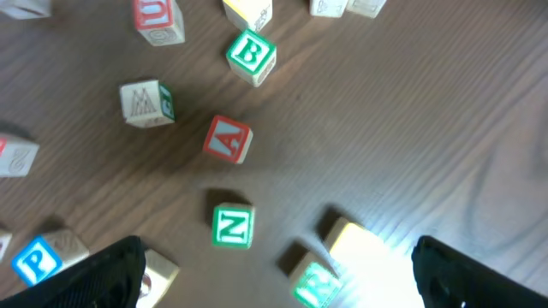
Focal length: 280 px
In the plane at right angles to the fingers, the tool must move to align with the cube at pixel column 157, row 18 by 3.8 in to the left and 2.9 in up.
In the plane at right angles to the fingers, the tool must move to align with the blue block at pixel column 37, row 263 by 7.1 in to the left and 3.7 in down.
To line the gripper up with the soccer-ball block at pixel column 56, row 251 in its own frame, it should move 6.6 in to the left and 3.4 in down.
